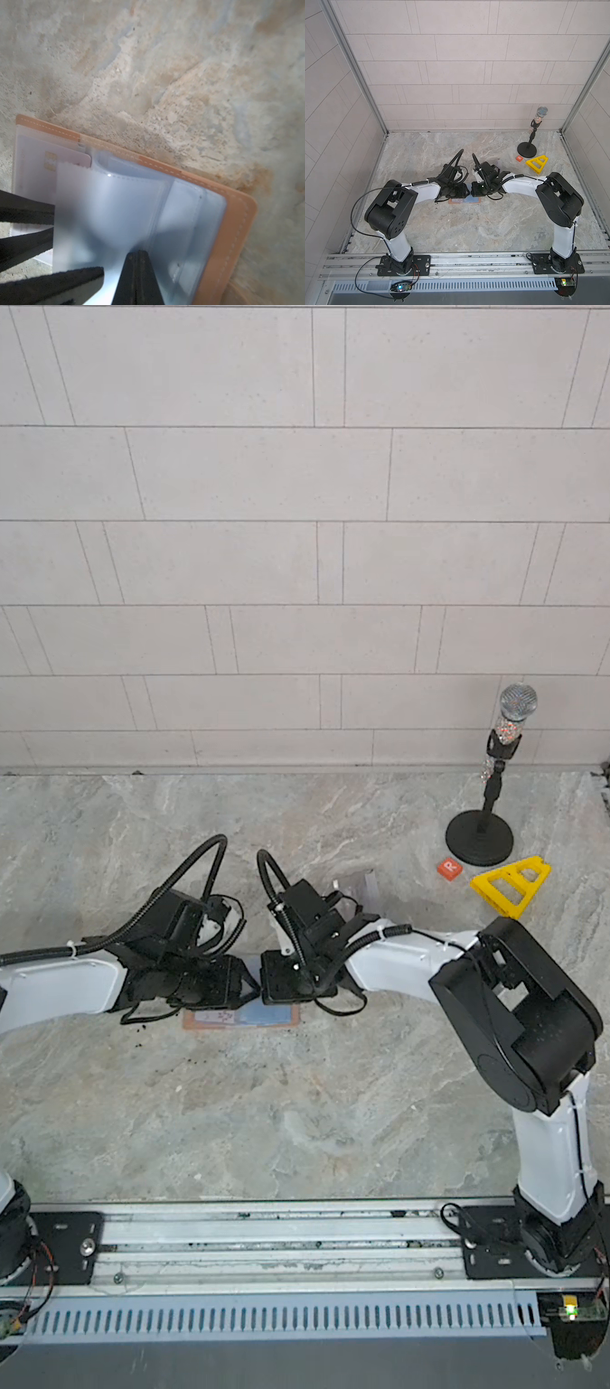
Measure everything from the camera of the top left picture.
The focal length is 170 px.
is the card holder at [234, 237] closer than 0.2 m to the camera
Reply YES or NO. YES
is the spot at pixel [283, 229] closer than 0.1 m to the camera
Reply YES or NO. YES
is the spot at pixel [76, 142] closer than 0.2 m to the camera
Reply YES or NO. YES
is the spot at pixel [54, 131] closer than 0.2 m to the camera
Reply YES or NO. YES
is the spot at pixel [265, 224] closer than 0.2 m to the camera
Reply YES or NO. YES
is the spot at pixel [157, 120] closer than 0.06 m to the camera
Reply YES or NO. NO
